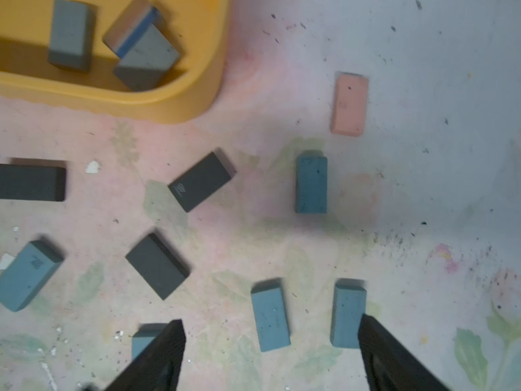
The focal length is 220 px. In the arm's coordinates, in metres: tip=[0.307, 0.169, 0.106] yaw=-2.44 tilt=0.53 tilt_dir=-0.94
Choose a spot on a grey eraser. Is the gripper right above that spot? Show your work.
Grey eraser: pixel (152, 56)
Spot straight below the gripper: (262, 271)
Gap right in the picture ≈ -0.086 m
Gap up in the picture ≈ 0.157 m
Picture right, in the arm's axes = (cos(yaw), sin(yaw)) = (cos(-2.44), sin(-2.44)) = (-0.764, -0.645)
Picture up, in the arm's axes = (-sin(yaw), cos(yaw)) = (0.645, -0.764)
Move = gap right × picture right + gap up × picture up = -0.086 × (-0.764, -0.645) + 0.157 × (0.645, -0.764) = (0.167, -0.064) m
Goal = tip + move = (0.307, 0.169) + (0.167, -0.064) = (0.474, 0.105) m
Distance to move = √(0.167² + (-0.064)²) = 0.179 m
Lined up (within 0.02 m)? 0.179 ≥ 0.02, so no
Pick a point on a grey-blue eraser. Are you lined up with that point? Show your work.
Grey-blue eraser: pixel (73, 16)
Spot straight below the gripper: (262, 271)
Gap right in the picture ≈ -0.145 m
Gap up in the picture ≈ 0.184 m
Picture right, in the arm's axes = (cos(yaw), sin(yaw)) = (cos(-2.44), sin(-2.44)) = (-0.764, -0.645)
Picture up, in the arm's axes = (-sin(yaw), cos(yaw)) = (0.645, -0.764)
Move = gap right × picture right + gap up × picture up = -0.145 × (-0.764, -0.645) + 0.184 × (0.645, -0.764) = (0.229, -0.047) m
Goal = tip + move = (0.307, 0.169) + (0.229, -0.047) = (0.536, 0.122) m
Distance to move = √(0.229² + (-0.047)²) = 0.234 m
Lined up (within 0.02 m)? 0.234 ≥ 0.02, so no
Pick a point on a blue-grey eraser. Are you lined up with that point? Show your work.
Blue-grey eraser: pixel (20, 281)
Spot straight below the gripper: (262, 271)
Gap right in the picture ≈ -0.183 m
Gap up in the picture ≈ -0.003 m
Picture right, in the arm's axes = (cos(yaw), sin(yaw)) = (cos(-2.44), sin(-2.44)) = (-0.764, -0.645)
Picture up, in the arm's axes = (-sin(yaw), cos(yaw)) = (0.645, -0.764)
Move = gap right × picture right + gap up × picture up = -0.183 × (-0.764, -0.645) + (-0.003) × (0.645, -0.764) = (0.138, 0.120) m
Goal = tip + move = (0.307, 0.169) + (0.138, 0.120) = (0.445, 0.289) m
Distance to move = √(0.138² + 0.120²) = 0.183 m
Lined up (within 0.02 m)? 0.183 ≥ 0.02, so no
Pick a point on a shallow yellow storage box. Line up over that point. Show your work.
Shallow yellow storage box: pixel (7, 44)
Spot straight below the gripper: (262, 271)
Gap right in the picture ≈ -0.203 m
Gap up in the picture ≈ 0.170 m
Picture right, in the arm's axes = (cos(yaw), sin(yaw)) = (cos(-2.44), sin(-2.44)) = (-0.764, -0.645)
Picture up, in the arm's axes = (-sin(yaw), cos(yaw)) = (0.645, -0.764)
Move = gap right × picture right + gap up × picture up = -0.203 × (-0.764, -0.645) + 0.170 × (0.645, -0.764) = (0.265, 0.001) m
Goal = tip + move = (0.307, 0.169) + (0.265, 0.001) = (0.572, 0.170) m
Distance to move = √(0.265² + 0.001²) = 0.265 m
Lined up already (within 0.02 m)? 0.265 ≥ 0.02, so no
